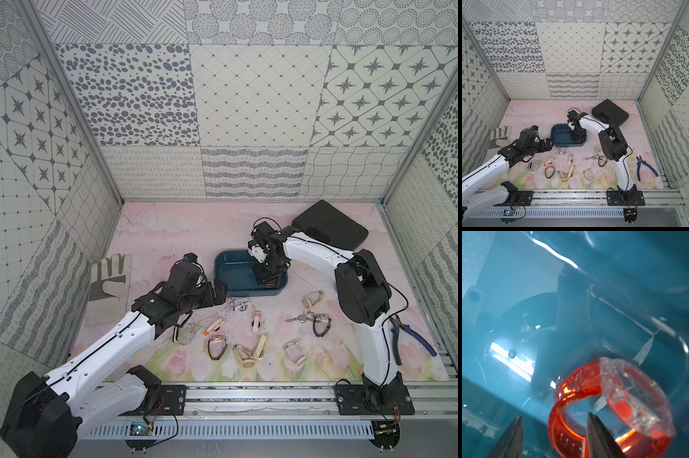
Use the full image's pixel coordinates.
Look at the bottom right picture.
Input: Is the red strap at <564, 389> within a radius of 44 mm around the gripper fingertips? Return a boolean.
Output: true
